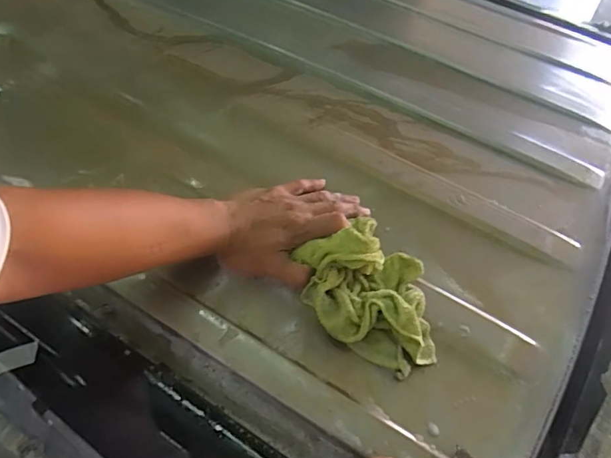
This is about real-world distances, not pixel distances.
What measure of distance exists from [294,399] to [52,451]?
8.77 inches

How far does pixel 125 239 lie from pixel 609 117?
29.67 inches

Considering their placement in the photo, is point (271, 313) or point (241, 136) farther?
point (241, 136)

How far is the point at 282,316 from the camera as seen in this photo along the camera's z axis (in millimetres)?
470

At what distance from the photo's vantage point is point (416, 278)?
1.603 feet

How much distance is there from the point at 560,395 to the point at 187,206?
396mm

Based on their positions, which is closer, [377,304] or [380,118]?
[377,304]

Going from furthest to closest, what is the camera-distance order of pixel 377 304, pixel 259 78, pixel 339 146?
pixel 259 78 > pixel 339 146 > pixel 377 304

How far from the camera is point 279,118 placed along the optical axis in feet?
2.10

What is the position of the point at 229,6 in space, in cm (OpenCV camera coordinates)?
(-16.6, -48.5, 99.8)

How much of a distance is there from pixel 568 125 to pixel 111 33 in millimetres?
743

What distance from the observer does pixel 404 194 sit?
585 mm

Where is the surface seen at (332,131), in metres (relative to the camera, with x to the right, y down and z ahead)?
(0.037, -0.134, 0.635)

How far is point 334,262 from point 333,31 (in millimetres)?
624

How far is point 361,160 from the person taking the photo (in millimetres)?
609

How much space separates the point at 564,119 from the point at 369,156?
13.42 inches

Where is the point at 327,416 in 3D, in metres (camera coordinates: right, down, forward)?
(0.019, 0.168, 0.423)

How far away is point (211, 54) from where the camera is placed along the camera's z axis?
0.73 metres

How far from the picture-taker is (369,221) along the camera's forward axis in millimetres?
521

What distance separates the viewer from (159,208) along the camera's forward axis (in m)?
0.40

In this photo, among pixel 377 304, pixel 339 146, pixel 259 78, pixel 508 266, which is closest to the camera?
pixel 377 304

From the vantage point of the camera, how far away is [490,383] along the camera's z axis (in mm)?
451
